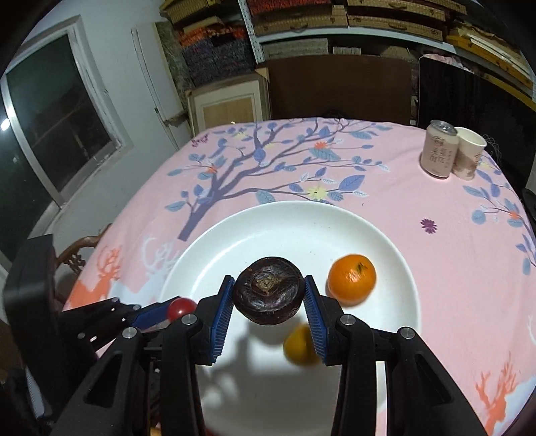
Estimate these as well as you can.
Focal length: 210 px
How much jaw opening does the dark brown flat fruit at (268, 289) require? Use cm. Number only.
3.8
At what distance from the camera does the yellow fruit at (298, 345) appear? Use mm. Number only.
139
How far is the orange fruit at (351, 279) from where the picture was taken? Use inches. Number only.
6.4
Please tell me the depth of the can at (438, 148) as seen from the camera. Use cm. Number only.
23.3
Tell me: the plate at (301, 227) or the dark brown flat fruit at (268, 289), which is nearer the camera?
dark brown flat fruit
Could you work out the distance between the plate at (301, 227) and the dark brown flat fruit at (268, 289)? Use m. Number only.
0.141
